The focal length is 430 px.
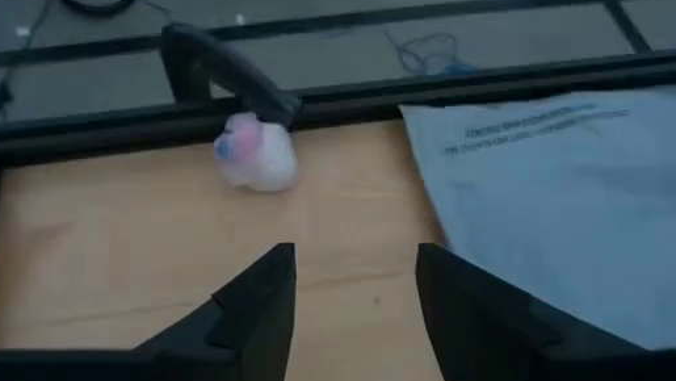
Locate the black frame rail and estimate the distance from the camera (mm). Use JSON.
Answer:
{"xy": [168, 124], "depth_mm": 266}

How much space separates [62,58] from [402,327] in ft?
5.439

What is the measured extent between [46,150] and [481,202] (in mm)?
268

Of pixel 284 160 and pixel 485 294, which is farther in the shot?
pixel 284 160

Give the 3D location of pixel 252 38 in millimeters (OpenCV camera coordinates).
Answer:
(-314, -557, 1545)

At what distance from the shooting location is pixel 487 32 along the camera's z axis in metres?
1.645

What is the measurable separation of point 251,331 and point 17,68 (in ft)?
5.840

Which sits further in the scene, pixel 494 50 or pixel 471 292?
pixel 494 50

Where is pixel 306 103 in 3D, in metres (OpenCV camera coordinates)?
(-0.021, -0.057, 0.279)

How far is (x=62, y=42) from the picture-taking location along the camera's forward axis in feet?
4.812

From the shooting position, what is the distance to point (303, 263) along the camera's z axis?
0.809ft

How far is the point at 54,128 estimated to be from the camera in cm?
25.5

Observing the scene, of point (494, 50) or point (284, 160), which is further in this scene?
point (494, 50)

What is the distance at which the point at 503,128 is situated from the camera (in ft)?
0.932

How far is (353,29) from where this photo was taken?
63.04 inches

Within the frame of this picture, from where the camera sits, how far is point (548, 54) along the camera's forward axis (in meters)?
1.614

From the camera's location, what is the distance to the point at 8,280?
226mm

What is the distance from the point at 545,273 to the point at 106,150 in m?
0.272
